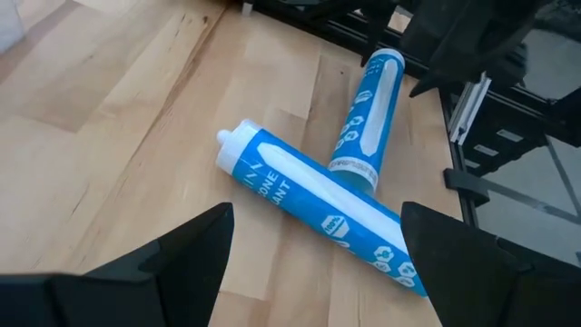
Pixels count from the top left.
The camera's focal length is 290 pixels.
- Along the viewing direction, how far away is the point at (269, 97)?
- 32.6 centimeters
- Given the point at (125, 61) and the point at (72, 243), return the one closer to the camera.
- The point at (72, 243)
- I'd like to know the distance between the point at (269, 97) and the point at (23, 241).
- 23.7 centimeters
- Estimate depth: the point at (450, 261).
- 7.9 centimeters
- Tell me the distance between the camera and the point at (16, 166).
- 20.9 centimeters
- Quick one: depth of the point at (123, 210)?
- 21.7 centimeters
- From this vantage point, how far off is the point at (23, 241)?
- 18.7 centimeters
